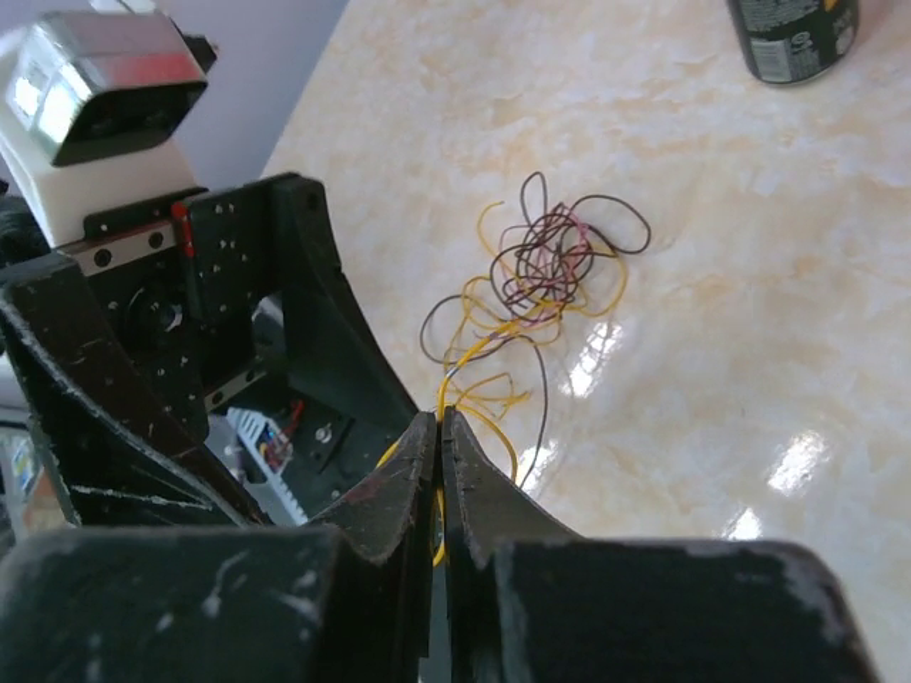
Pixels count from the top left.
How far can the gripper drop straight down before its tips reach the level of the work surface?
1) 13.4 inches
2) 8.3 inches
2)
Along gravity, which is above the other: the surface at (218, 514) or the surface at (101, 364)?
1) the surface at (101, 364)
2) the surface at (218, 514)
1)
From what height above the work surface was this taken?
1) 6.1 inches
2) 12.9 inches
2)
